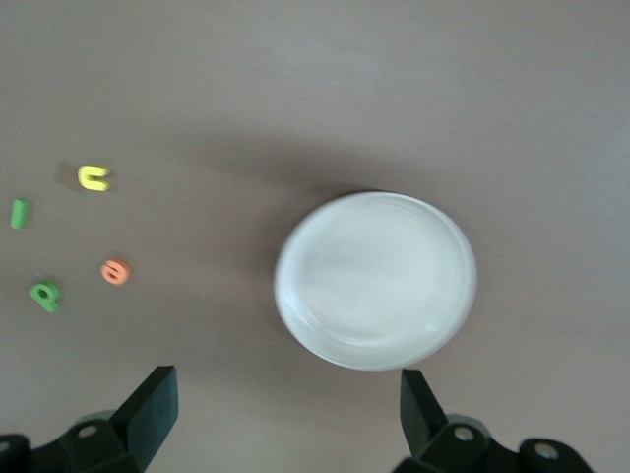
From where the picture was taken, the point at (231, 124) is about 36.1 cm away.
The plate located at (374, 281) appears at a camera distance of 40.6 cm.
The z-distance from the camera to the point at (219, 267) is 40.9 cm.
